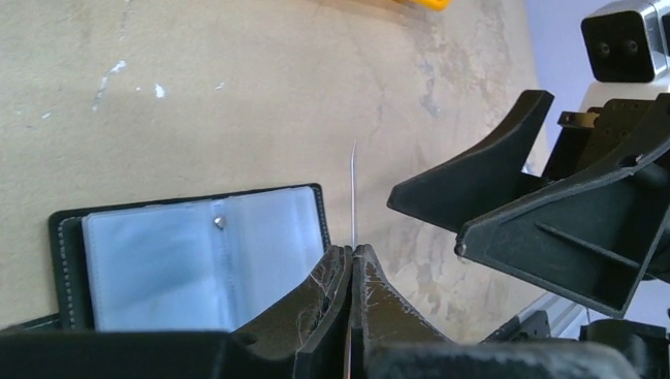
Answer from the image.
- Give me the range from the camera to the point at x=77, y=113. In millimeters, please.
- roughly 209 millimeters
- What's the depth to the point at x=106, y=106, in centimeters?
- roughly 21.8 centimeters
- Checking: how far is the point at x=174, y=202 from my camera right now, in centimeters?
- roughly 23.2 centimeters
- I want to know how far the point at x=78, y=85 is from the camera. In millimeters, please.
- roughly 211 millimeters
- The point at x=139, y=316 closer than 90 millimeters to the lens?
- nope
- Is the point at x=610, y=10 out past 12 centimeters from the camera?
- yep
